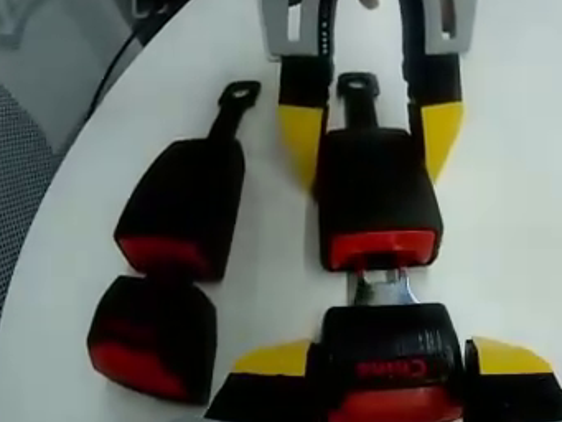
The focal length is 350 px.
| estimated depth of point x=363, y=376 | 9.8cm |
| point x=294, y=317 depth estimate | 14.2cm |
| depth at point x=221, y=261 | 14.3cm |
| range delta point x=391, y=160 minus point x=295, y=375 | 5.3cm |
| farther item, point x=388, y=282 vs point x=480, y=162 | point x=480, y=162 |
